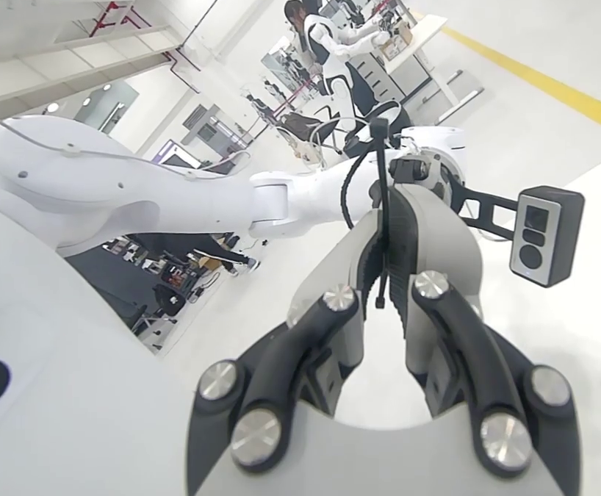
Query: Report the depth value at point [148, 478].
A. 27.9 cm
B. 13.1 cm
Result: A. 27.9 cm
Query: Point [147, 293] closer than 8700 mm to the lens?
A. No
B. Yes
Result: B. Yes
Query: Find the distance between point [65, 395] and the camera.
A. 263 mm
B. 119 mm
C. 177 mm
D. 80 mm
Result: A. 263 mm
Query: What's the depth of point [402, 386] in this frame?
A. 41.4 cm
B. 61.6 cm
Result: B. 61.6 cm
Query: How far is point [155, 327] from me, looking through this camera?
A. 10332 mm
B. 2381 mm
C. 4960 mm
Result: C. 4960 mm
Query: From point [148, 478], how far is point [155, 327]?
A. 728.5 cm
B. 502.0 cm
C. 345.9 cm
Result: B. 502.0 cm
